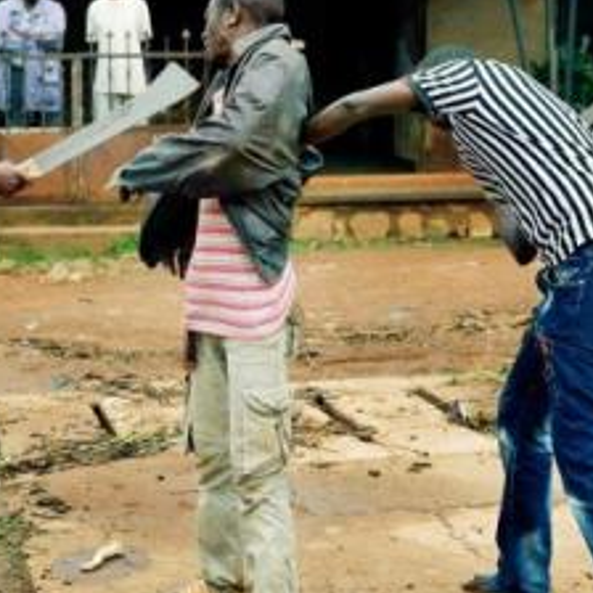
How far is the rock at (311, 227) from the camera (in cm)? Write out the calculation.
Edge pixels: (294, 226), (333, 226)
True size ≈ 32.2 cm
Size in pixels = 333 − 294 = 39 px
Focal length ≈ 1450 px
Depth = focal length × true size ÷ size in pixels = 1450 × 32.2 ÷ 39 = 1197.2 cm
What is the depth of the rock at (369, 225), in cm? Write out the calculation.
Edge pixels: (348, 225), (390, 225)
True size ≈ 35.1 cm
Size in pixels = 390 − 348 = 42 px
Depth = focal length × true size ÷ size in pixels = 1450 × 35.1 ÷ 42 = 1211.8 cm
